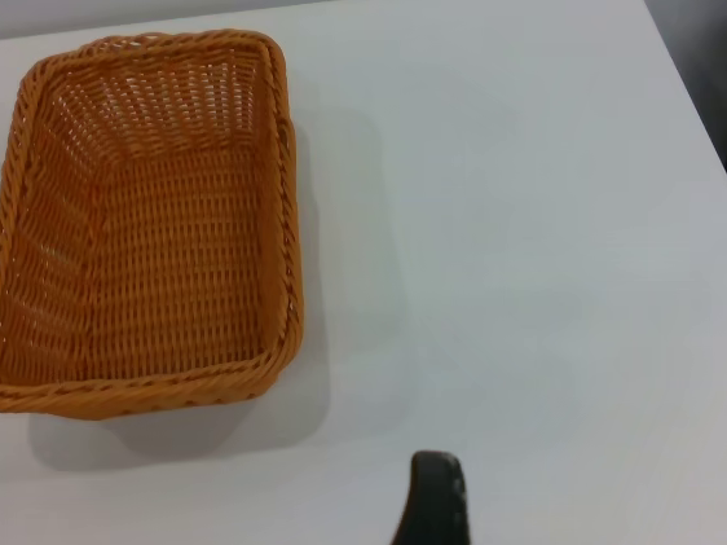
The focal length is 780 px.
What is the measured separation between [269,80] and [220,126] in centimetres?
8.5

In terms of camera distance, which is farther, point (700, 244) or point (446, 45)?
point (446, 45)

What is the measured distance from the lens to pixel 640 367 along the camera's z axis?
1.686 ft

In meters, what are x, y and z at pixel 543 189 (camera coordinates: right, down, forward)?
(0.137, -0.063, 0.603)

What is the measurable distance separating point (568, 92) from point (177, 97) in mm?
318

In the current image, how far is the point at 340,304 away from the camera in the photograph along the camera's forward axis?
1.823 feet

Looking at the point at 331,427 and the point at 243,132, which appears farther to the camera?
the point at 243,132

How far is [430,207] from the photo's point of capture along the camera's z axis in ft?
1.969

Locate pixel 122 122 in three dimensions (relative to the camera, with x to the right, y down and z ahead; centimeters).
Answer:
(-19.5, -12.1, 63.9)

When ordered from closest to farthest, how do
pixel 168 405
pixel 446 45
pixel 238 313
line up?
pixel 168 405 < pixel 238 313 < pixel 446 45

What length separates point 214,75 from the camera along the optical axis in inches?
24.37

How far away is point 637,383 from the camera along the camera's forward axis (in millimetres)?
508

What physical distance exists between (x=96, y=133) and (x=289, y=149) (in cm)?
19.0

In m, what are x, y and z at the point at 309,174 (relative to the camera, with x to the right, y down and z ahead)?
(-0.043, -0.078, 0.628)

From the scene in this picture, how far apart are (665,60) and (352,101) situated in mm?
265

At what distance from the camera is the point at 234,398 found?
468 millimetres

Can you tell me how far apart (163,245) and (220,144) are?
108 millimetres

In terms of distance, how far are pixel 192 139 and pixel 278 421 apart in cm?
26.5

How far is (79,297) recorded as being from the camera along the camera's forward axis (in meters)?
0.564

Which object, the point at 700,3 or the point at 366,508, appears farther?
the point at 700,3

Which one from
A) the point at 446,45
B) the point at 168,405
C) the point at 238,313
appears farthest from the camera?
the point at 446,45

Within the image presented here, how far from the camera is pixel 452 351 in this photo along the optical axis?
530mm

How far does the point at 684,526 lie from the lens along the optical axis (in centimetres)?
45.5
